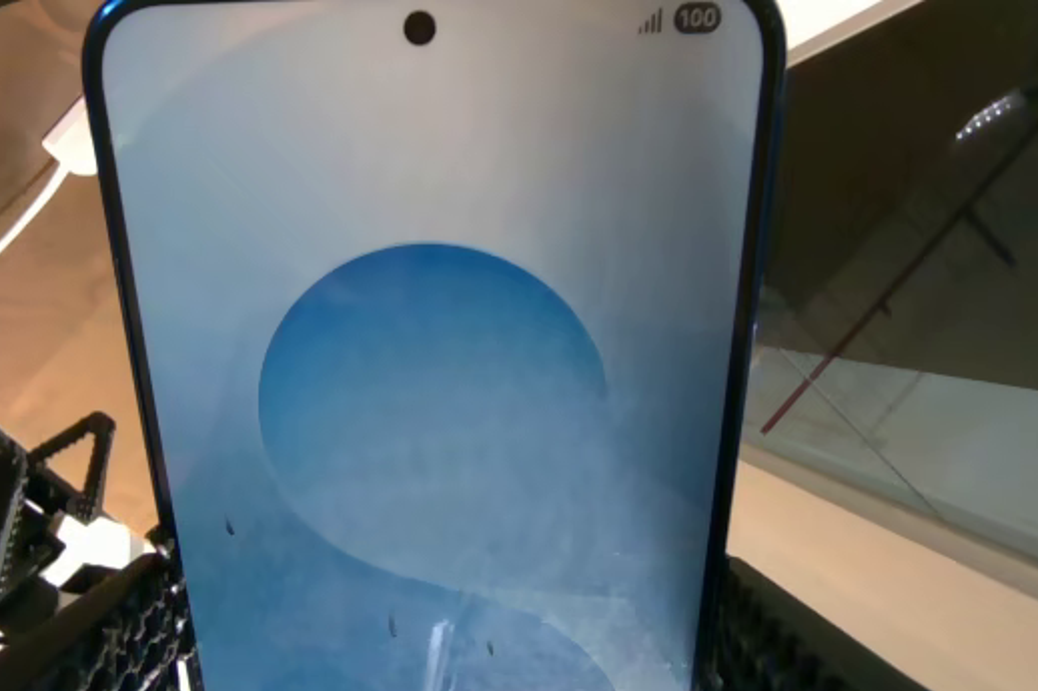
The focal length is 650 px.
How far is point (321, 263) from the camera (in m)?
0.077
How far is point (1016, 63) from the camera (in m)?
1.182
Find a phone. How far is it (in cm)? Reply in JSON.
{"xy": [435, 187], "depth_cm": 7.4}
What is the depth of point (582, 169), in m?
0.073
